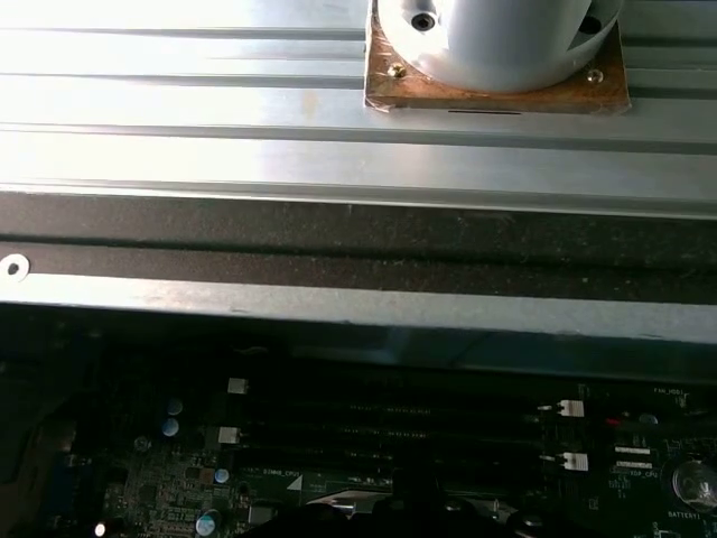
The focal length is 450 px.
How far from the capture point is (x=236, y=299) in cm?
6.6

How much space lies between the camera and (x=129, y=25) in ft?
1.013

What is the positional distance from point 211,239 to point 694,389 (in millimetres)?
226

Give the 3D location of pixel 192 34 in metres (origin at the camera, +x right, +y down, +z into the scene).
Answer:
(-0.115, -0.165, 0.304)

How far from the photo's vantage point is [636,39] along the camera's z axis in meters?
0.285

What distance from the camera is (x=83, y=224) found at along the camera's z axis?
0.229 feet

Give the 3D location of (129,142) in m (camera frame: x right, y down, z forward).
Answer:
(-0.145, -0.082, 0.279)

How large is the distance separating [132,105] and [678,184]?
1.112ft

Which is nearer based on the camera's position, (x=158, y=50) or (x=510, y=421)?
(x=510, y=421)

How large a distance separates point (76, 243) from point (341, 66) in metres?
0.257

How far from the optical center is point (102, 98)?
0.290 m

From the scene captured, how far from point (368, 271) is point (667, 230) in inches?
1.74

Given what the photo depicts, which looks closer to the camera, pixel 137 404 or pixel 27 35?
pixel 137 404

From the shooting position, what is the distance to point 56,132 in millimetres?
283

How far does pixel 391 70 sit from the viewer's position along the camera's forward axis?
0.275 metres

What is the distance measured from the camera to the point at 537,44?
0.785 feet

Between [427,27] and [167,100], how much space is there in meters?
0.170

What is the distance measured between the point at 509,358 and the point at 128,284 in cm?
14.6

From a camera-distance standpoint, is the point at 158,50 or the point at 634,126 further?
the point at 158,50

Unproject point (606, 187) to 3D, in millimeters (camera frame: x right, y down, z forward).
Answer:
(144, -50, 258)

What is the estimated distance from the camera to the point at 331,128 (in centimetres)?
27.6

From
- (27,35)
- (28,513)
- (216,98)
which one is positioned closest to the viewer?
(28,513)

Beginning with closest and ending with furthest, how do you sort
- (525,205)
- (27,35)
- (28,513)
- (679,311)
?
(679,311) → (28,513) → (525,205) → (27,35)
